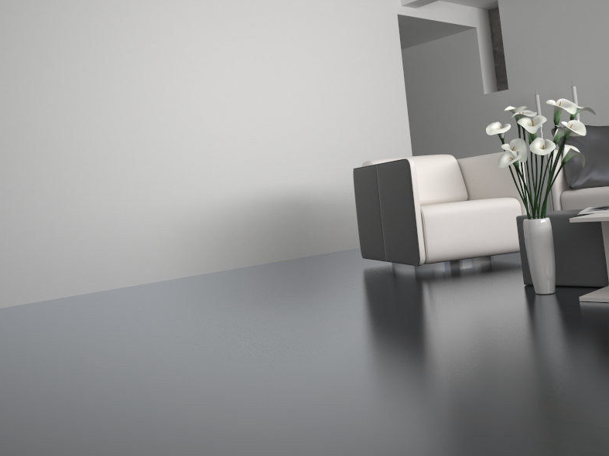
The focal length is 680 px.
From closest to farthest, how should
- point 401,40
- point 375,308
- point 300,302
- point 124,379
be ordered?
point 124,379 → point 375,308 → point 300,302 → point 401,40

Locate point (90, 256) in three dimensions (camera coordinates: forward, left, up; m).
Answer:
(4.53, 1.41, -0.18)

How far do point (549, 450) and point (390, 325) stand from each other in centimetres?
126

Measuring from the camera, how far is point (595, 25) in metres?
6.66

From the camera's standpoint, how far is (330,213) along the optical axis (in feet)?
19.7

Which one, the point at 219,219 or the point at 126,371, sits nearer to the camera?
the point at 126,371

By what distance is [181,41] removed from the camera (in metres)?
5.02

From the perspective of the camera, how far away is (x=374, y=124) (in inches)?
253

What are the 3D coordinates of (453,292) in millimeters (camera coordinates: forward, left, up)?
(3156, -673, -288)

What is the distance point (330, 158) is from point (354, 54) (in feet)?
3.51

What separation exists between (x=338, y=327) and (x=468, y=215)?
5.40ft

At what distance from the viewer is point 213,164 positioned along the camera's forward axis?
5193 millimetres

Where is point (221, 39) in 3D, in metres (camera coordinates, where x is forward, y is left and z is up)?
(5.27, 0.66, 1.50)

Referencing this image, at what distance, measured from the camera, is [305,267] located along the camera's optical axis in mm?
4941

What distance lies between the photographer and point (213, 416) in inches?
64.8

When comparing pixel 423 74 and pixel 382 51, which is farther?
pixel 423 74

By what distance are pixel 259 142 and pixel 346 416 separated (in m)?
4.11

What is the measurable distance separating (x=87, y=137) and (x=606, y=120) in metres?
4.98

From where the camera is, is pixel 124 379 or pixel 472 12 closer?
pixel 124 379

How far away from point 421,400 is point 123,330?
5.53 feet

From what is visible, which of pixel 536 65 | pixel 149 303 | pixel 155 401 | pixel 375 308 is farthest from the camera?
pixel 536 65

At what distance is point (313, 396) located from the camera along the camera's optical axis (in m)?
1.73

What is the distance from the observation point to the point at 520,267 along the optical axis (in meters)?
3.81
